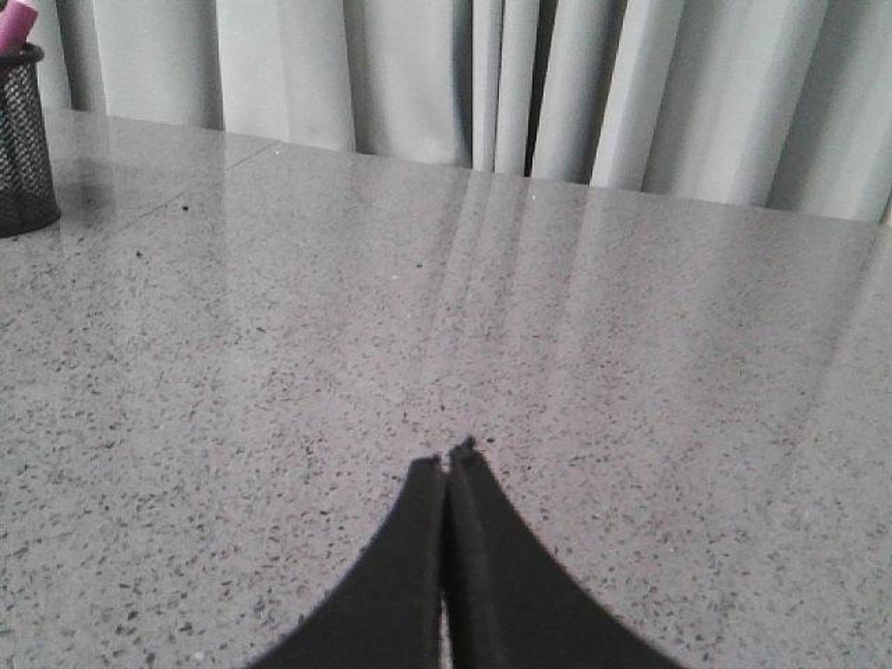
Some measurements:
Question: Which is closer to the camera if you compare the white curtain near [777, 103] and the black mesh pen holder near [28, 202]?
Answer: the black mesh pen holder

